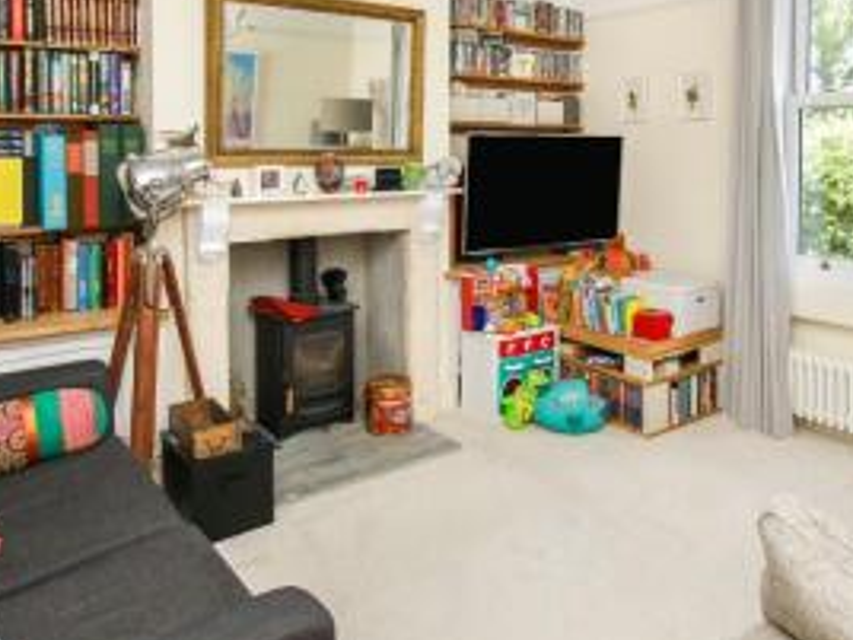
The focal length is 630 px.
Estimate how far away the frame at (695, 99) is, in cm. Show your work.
Edge pixels: (695, 72), (695, 120)
Physical size ≈ 28.1 cm
Apparent size = 120 - 72 = 48 px
Distance = focal length × physical size / apparent size = 630 × 28.1 / 48 = 368.8 cm
